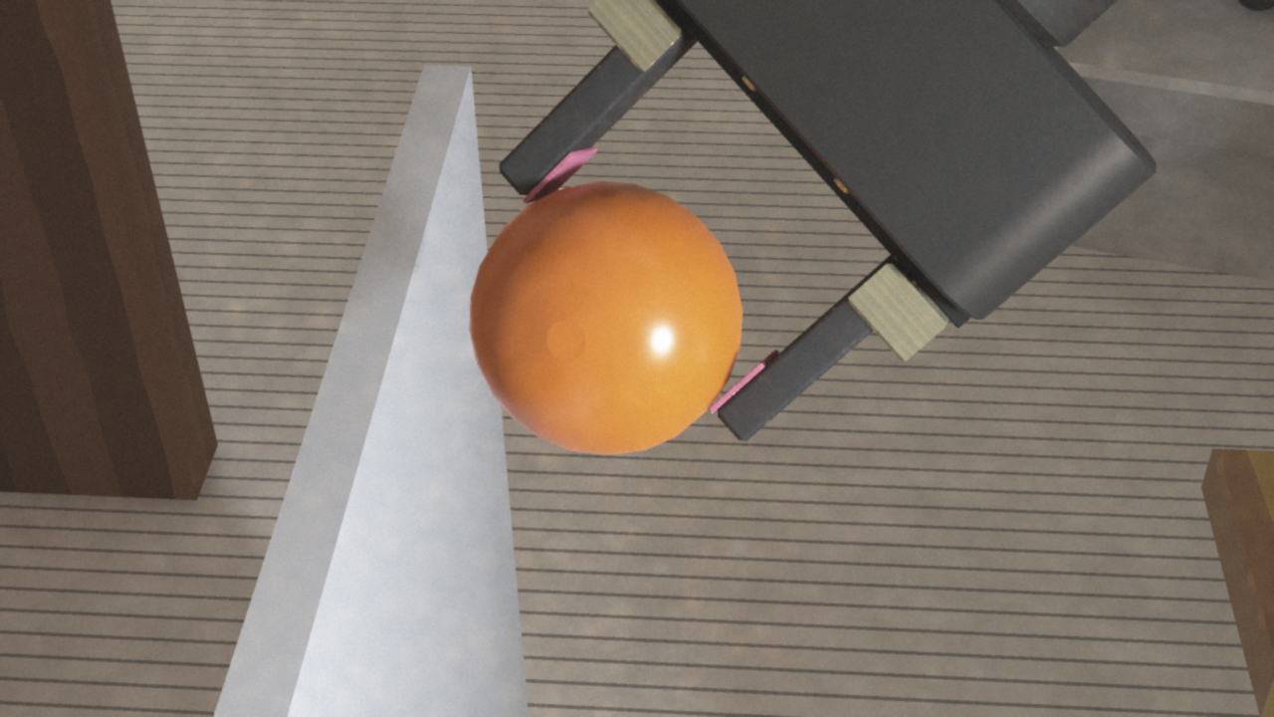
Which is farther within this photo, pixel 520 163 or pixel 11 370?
pixel 11 370

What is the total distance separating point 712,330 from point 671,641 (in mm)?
1115

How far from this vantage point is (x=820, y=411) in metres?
1.739

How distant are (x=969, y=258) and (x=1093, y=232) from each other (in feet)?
5.275

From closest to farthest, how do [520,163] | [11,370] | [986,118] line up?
[986,118], [520,163], [11,370]

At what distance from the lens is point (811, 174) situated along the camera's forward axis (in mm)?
2066

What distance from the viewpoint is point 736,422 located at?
17.34 inches

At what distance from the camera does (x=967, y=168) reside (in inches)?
15.72

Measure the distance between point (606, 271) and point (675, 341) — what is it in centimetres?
2.4

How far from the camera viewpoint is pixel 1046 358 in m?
1.799

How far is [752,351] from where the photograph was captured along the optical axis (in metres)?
1.814

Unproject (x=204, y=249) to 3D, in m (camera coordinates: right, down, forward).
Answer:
(-0.505, -0.127, 1.966)

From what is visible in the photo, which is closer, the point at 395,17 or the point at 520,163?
the point at 520,163

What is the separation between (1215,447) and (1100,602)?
25.7 centimetres

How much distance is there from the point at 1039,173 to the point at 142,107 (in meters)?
1.976

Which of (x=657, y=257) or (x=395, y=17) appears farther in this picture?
(x=395, y=17)

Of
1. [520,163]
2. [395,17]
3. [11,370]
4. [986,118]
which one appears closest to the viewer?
[986,118]

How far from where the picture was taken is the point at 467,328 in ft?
2.380

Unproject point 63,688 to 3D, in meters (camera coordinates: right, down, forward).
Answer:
(-0.504, 0.290, 1.480)

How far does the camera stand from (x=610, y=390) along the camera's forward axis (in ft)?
1.382

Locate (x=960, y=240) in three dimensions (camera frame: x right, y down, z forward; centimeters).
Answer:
(7.8, -2.8, 40.3)

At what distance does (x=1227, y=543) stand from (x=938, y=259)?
435mm

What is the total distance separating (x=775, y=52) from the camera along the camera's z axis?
40.7cm
